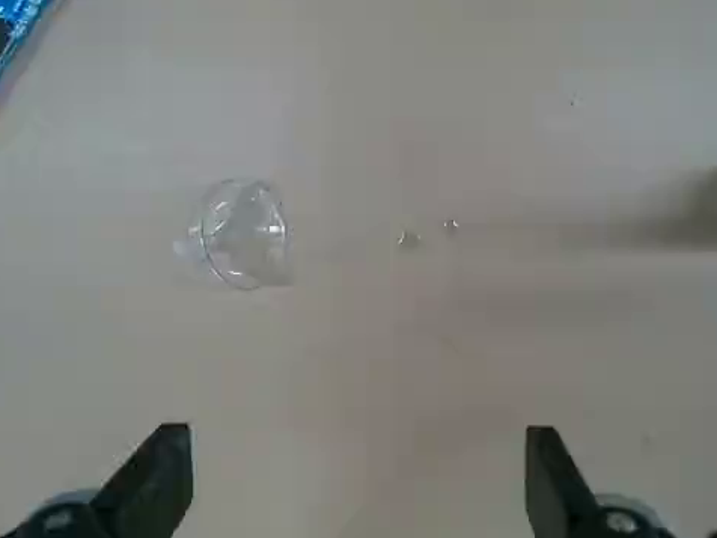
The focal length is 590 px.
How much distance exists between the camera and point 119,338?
660 mm

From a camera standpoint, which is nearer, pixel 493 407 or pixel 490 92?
pixel 490 92

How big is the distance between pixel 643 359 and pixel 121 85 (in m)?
0.645

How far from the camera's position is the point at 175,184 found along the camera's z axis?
63.0 centimetres

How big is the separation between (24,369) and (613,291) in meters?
0.660

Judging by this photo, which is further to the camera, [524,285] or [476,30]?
[524,285]

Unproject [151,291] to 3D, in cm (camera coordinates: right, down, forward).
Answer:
(-22.5, 2.4, 65.1)

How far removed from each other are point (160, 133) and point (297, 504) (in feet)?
1.451

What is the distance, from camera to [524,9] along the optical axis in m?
0.591

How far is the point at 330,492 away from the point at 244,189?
0.359 m

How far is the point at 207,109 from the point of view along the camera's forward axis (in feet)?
2.021

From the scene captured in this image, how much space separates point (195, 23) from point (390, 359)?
0.413 m

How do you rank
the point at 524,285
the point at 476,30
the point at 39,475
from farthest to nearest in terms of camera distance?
the point at 39,475
the point at 524,285
the point at 476,30

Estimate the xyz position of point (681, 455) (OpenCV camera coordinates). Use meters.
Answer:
(0.380, 0.220, 0.670)

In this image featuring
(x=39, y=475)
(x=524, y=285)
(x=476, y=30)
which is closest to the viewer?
(x=476, y=30)

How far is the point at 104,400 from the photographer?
2.208ft

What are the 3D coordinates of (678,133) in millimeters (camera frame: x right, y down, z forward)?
(348, -147, 608)

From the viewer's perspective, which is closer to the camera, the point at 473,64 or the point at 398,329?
the point at 473,64

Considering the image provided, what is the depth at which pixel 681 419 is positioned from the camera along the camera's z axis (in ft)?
2.175

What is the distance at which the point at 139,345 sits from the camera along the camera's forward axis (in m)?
0.662

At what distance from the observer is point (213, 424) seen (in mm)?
675

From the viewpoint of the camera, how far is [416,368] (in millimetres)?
659

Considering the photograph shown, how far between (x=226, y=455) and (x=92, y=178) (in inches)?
13.36
